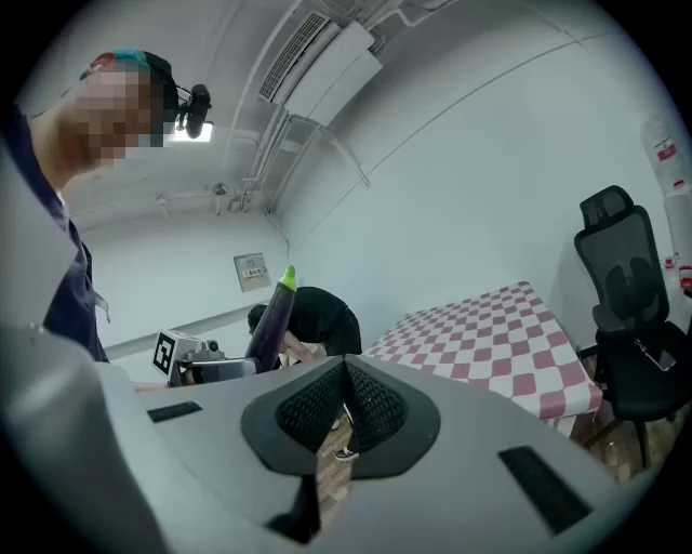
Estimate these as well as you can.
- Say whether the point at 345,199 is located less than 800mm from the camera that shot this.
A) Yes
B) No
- B) No
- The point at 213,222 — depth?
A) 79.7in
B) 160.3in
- A) 79.7in
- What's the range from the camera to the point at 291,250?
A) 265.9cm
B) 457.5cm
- A) 265.9cm
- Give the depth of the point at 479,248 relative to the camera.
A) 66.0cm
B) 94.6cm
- B) 94.6cm
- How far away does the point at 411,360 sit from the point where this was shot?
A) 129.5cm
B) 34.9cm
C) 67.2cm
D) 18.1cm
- C) 67.2cm
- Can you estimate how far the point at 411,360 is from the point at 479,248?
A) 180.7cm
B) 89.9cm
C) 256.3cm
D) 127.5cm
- B) 89.9cm
